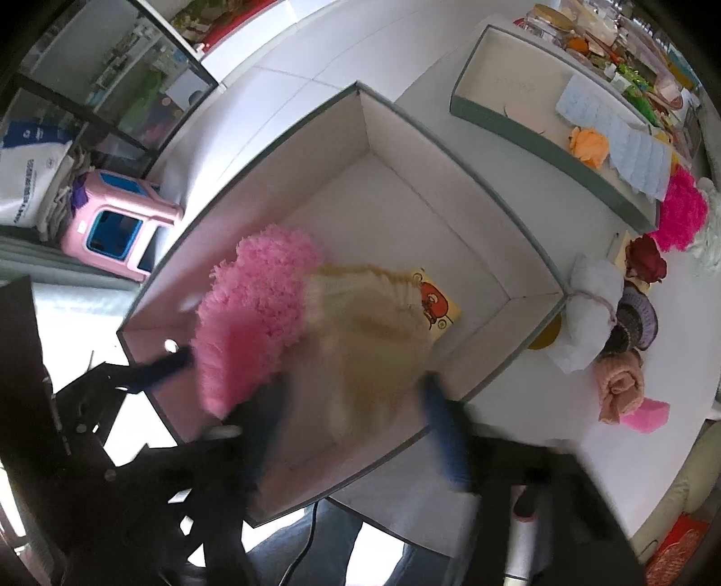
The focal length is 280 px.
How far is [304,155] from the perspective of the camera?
19.4 centimetres

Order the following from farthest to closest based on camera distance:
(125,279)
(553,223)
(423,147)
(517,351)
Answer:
(125,279), (553,223), (423,147), (517,351)

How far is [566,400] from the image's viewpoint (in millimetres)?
216

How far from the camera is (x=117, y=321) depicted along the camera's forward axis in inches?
29.49

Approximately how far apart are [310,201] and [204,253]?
4.56 inches

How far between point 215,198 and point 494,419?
30.2 centimetres

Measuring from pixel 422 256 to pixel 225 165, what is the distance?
3.471ft

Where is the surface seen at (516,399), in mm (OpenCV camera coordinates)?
(156, 89, 226)

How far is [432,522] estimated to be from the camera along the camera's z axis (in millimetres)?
231

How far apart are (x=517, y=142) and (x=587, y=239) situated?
0.132 metres

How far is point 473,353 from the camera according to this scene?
19.1cm

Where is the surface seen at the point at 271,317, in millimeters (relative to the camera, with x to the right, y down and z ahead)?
(-65, 7, 206)

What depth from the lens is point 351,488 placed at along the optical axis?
0.244 metres

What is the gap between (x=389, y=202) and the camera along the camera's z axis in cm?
25.0

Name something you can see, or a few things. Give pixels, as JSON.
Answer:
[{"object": "beige knitted cushion", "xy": [370, 343]}, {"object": "rolled peach towel", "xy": [620, 388]}]

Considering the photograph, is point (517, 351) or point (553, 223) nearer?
point (517, 351)

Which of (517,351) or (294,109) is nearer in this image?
(517,351)

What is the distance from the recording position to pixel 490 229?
0.181 meters
